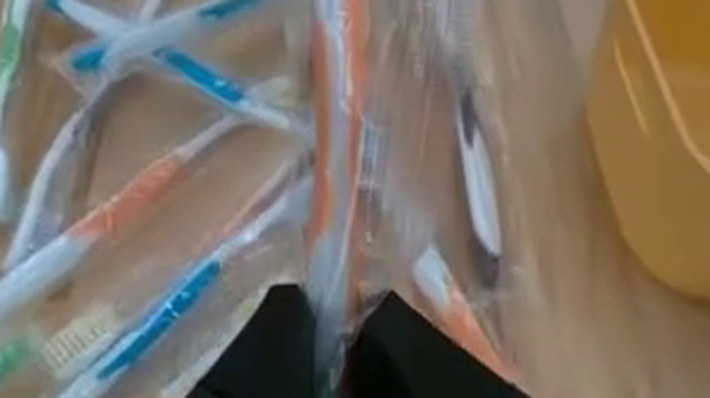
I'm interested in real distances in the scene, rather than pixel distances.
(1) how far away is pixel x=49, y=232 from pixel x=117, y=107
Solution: 6.8 cm
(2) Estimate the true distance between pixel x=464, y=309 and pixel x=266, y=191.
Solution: 9.0 cm
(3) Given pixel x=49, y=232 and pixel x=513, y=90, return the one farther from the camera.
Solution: pixel x=513, y=90
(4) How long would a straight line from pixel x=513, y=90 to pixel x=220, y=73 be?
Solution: 13.5 cm
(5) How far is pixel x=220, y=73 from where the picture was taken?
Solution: 34.6 cm
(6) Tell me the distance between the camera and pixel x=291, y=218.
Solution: 30.9 cm
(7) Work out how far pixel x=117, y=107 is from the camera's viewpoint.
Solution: 33.6 cm
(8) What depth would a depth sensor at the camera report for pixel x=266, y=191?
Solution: 31.7 cm
